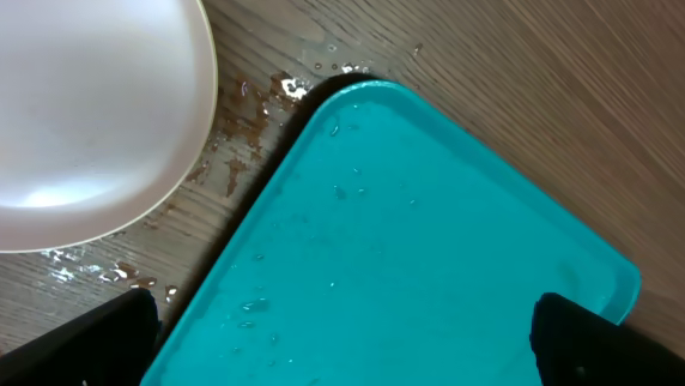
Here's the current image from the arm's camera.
tcp to the white plate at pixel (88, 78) along the approach axis, how far
[1] 13.2 cm
[2] 107.8 cm
[3] 26.6 cm
[4] 53.5 cm
Answer: 1
In the wrist camera image, does the gripper need to move up or down to point straight at the white plate?
[1] up
[2] down
Answer: 1
Gripper needs to go left or right to reach the white plate?
[1] right
[2] left
Answer: 2
